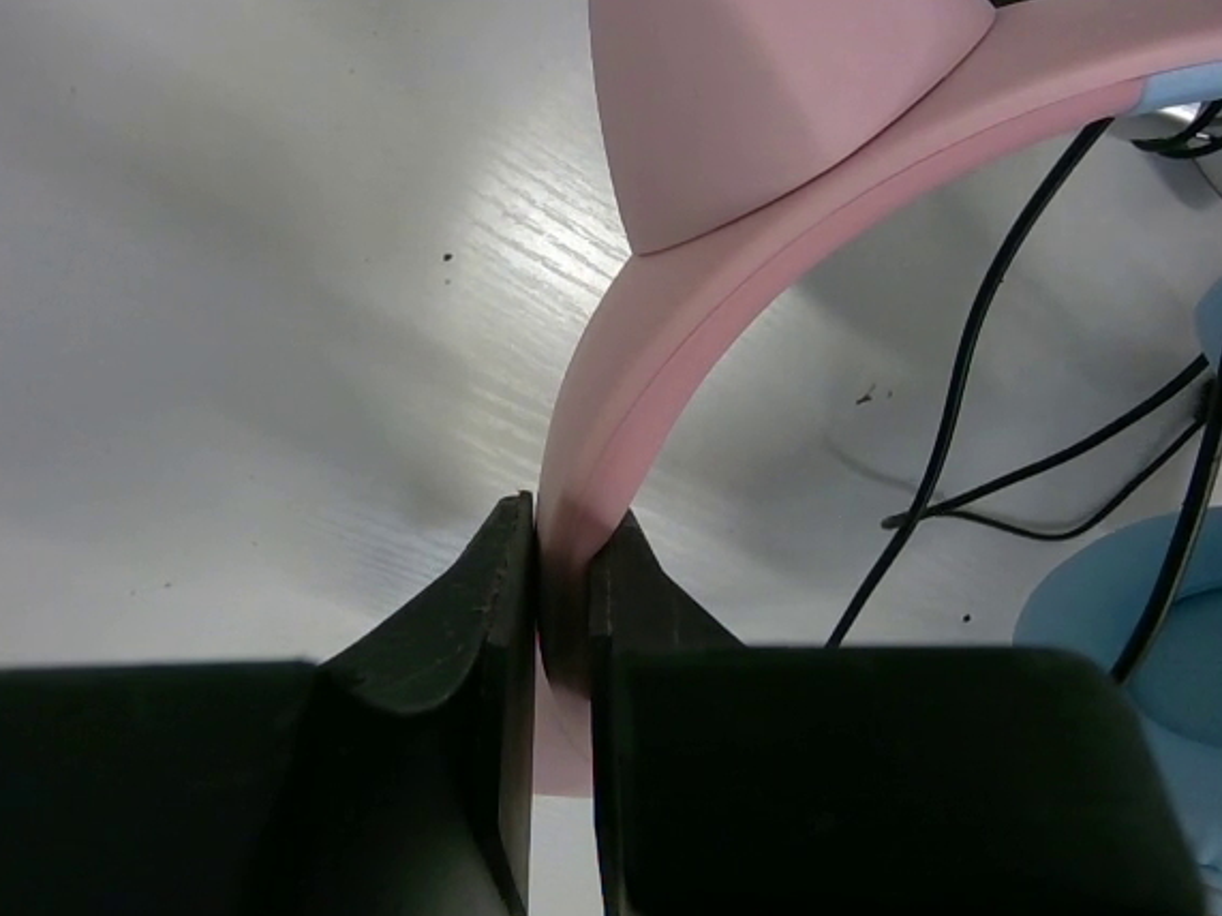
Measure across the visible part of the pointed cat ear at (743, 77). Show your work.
Physical size ≈ 4.2 cm
Edges: (596, 77), (944, 77)
Apparent size = 944 - 596 = 348 px
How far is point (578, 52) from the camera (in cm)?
19.1
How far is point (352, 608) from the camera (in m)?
0.218
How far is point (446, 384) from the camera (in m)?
0.207
